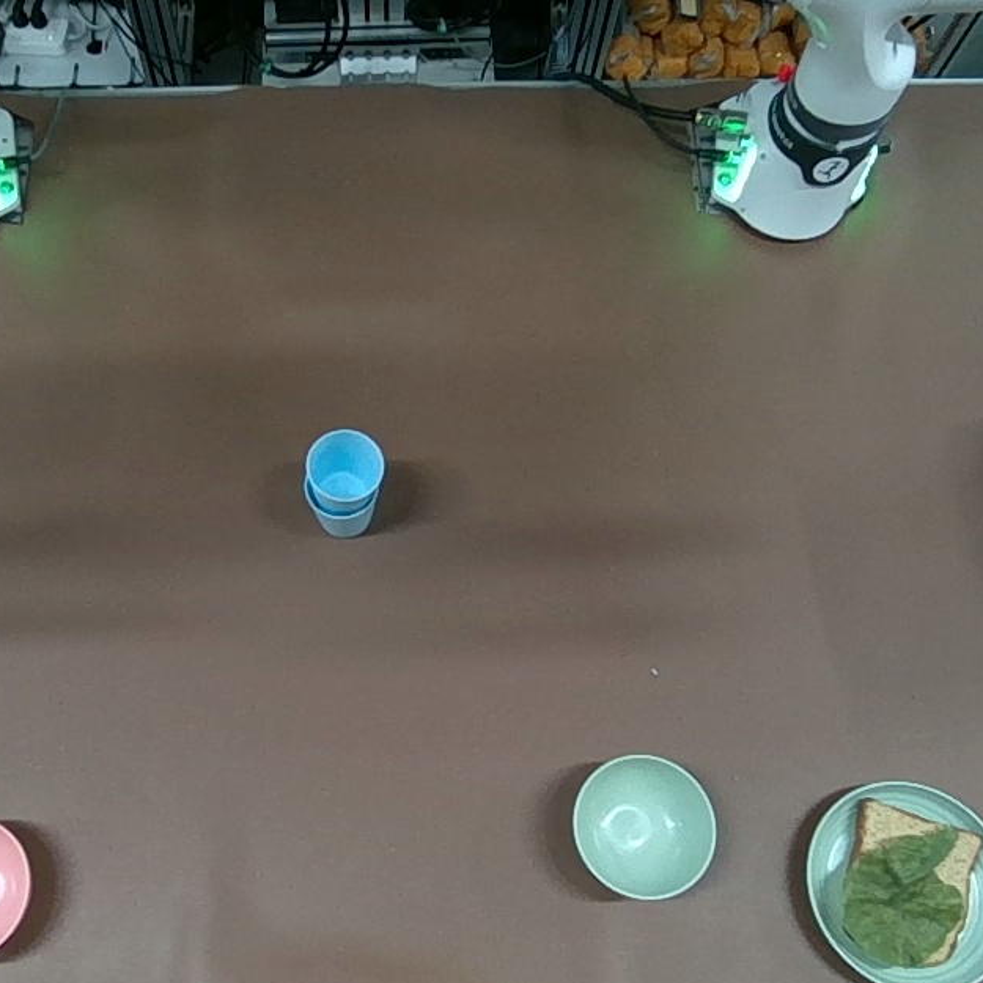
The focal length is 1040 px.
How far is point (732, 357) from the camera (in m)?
1.21
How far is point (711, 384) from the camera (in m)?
1.19
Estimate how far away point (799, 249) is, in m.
1.25
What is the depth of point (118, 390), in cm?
120.8
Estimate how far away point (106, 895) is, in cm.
101.4
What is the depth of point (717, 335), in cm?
121.3
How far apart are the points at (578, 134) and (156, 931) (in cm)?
106.2
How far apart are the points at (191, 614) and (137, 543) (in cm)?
10.4
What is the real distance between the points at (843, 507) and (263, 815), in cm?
71.0
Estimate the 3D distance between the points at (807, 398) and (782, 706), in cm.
36.5
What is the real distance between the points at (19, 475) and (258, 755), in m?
0.43
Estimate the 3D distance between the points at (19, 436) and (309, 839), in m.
0.57
